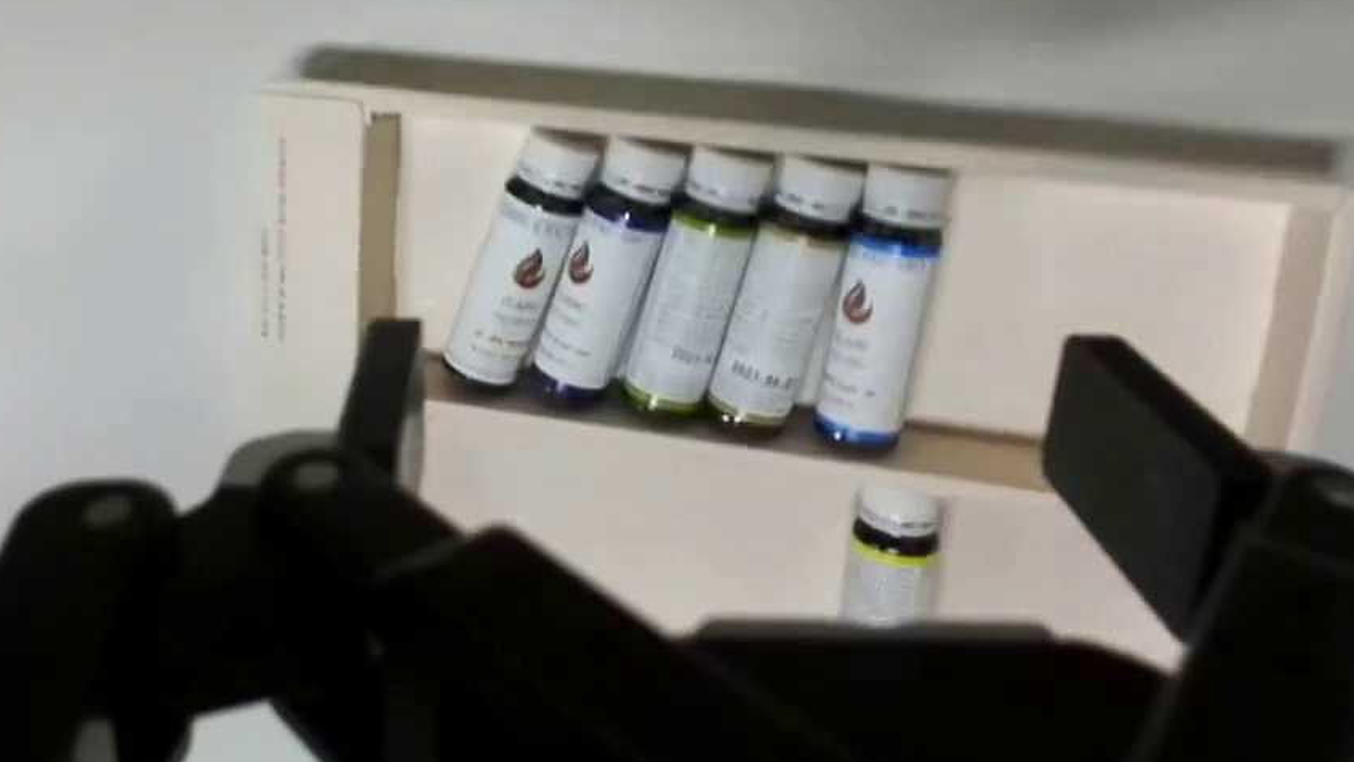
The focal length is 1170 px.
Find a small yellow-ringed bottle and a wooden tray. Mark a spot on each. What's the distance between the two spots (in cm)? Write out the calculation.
Small yellow-ringed bottle: pixel (893, 562), depth ≈ 34.5 cm
Wooden tray: pixel (1124, 279), depth ≈ 31.7 cm
Offset in the image plane ≈ 10.0 cm
Depth offset = 34.5 − 31.7 = 2.8 cm
Distance = √(offset in the image plane² + depth offset²) = √(10.0² + 2.8²) = 10.4 cm
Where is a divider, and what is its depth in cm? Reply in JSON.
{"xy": [989, 457], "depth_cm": 33.0}
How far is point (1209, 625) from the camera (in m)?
0.09
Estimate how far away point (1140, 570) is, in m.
0.14
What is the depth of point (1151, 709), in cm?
8.1
